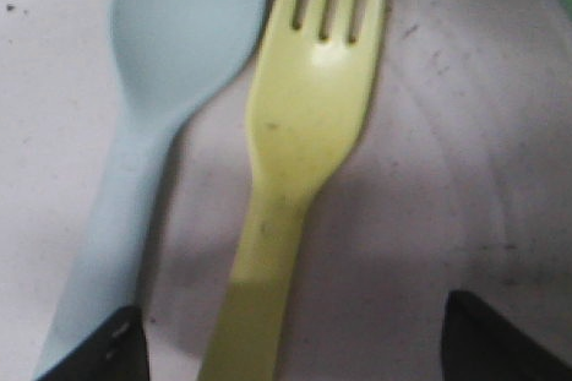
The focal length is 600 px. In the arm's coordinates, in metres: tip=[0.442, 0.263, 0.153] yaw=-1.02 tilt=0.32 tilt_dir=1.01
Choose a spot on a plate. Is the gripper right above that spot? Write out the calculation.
Plate: at (486, 181)
Going straight down, the gripper lands at: (315, 317)
Offset right in the image ~ 0.036 m
Offset up in the image ~ 0.030 m
Image right, in the arm's axes = (cos(yaw), sin(yaw)) = (cos(-1.02), sin(-1.02)) = (0.523, -0.852)
Image up, in the arm's axes = (-sin(yaw), cos(yaw)) = (0.852, 0.523)
Move = offset right * image right + offset up * image up = 0.036 * (0.523, -0.852) + 0.030 * (0.852, 0.523) = (0.044, -0.015) m
New position = tip + move = (0.442, 0.263) + (0.044, -0.015) = (0.486, 0.248) m
Distance to move = sqrt(0.044**2 + (-0.015)**2) = 0.046 m
Lined up (within 0.02 m)? 0.046 >= 0.02, so no
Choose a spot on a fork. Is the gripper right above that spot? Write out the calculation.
Fork: at (308, 105)
Going straight down, the gripper lands at: (315, 317)
Offset right in the image ~ 0.000 m
Offset up in the image ~ 0.047 m
Image right, in the arm's axes = (cos(yaw), sin(yaw)) = (cos(-1.02), sin(-1.02)) = (0.523, -0.852)
Image up, in the arm's axes = (-sin(yaw), cos(yaw)) = (0.852, 0.523)
Move = offset right * image right + offset up * image up = 0.000 * (0.523, -0.852) + 0.047 * (0.852, 0.523) = (0.040, 0.025) m
New position = tip + move = (0.442, 0.263) + (0.040, 0.025) = (0.482, 0.288) m
Distance to move = sqrt(0.040**2 + 0.025**2) = 0.047 m
Lined up (within 0.02 m)? 0.047 >= 0.02, so no
